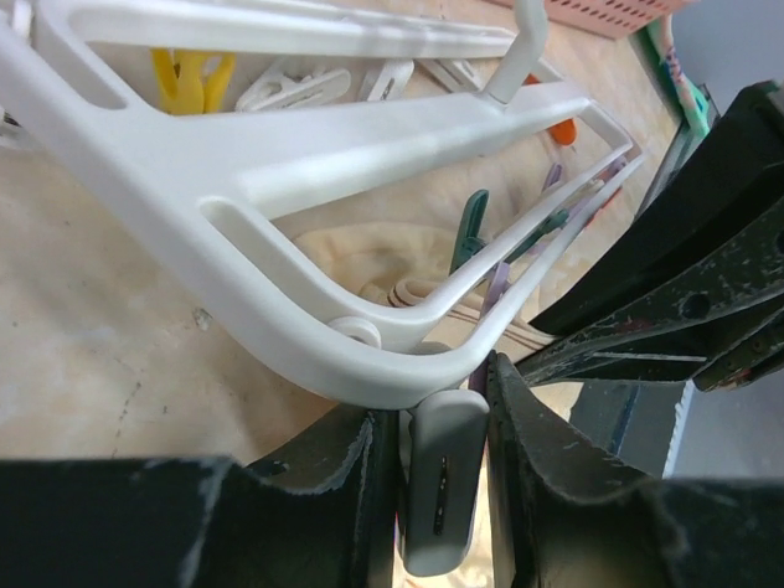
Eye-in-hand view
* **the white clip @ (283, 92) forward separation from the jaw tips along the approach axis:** 12.7 cm
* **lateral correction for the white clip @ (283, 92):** left
